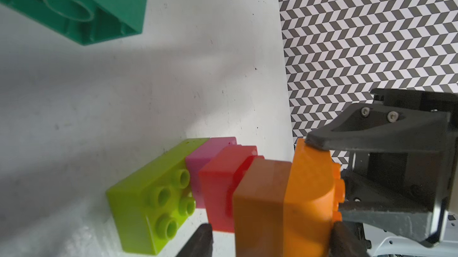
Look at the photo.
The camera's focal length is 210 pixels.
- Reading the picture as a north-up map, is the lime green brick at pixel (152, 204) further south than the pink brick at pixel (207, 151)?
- yes
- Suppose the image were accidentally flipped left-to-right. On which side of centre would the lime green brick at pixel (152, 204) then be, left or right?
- right
